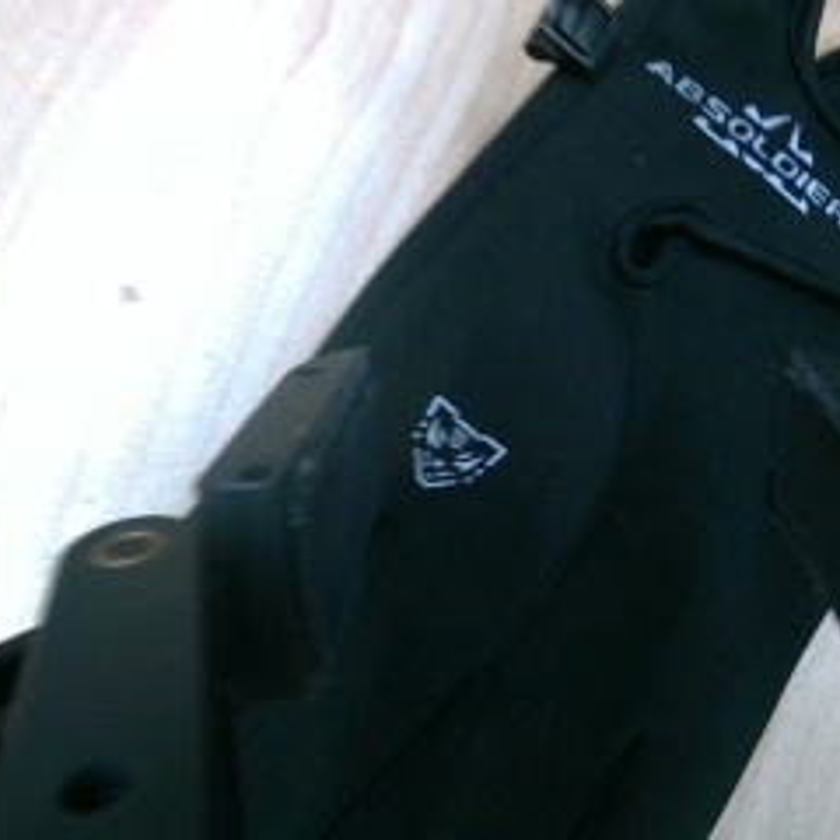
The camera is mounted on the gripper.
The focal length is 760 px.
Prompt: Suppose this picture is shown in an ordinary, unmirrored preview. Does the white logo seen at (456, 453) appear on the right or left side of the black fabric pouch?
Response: left

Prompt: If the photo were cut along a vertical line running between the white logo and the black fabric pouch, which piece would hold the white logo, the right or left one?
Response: left

